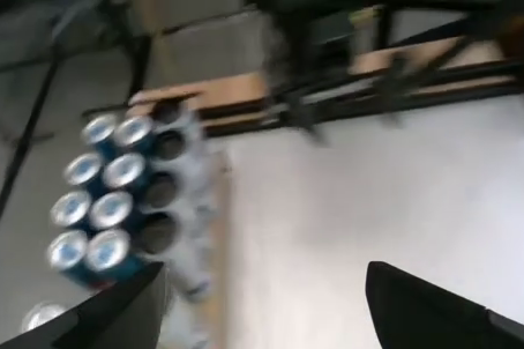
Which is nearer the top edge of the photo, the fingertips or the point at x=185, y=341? The fingertips.
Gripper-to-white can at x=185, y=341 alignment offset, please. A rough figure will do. 2 inches left; 9 inches down.
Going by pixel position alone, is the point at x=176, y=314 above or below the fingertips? Below.
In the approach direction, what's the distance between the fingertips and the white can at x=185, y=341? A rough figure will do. 10 inches.
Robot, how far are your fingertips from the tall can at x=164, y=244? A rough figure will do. 11 inches.
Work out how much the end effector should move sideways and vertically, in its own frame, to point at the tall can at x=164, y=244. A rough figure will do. 3 inches left; 4 inches down.
